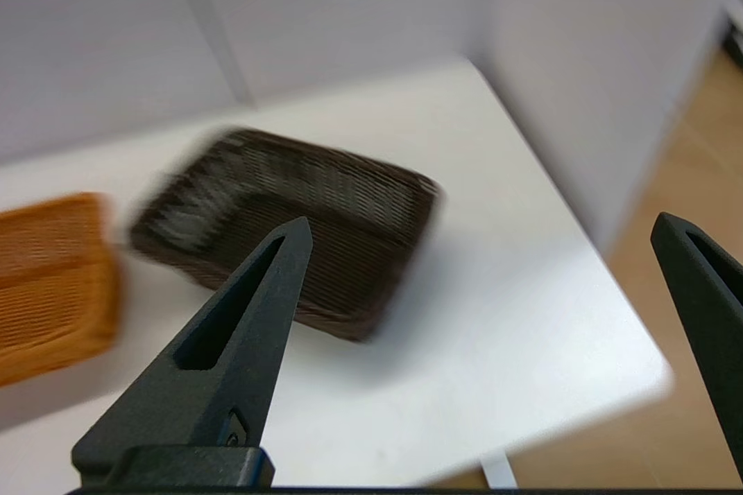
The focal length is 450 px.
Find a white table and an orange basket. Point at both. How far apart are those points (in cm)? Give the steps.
White table: at (479, 307), depth ≈ 51.2 cm
Orange basket: at (42, 273), depth ≈ 55.3 cm
Offset across the image ≈ 54.0 cm
Depth offset = 55.3 - 51.2 = 4.1 cm
Distance = √(offset across the image² + depth offset²) = √(54.0² + 4.1²) = 54.2 cm
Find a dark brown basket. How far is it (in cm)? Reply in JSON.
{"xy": [300, 204], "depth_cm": 59.2}
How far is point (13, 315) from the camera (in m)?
0.526
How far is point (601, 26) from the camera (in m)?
0.471
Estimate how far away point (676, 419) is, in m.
0.596
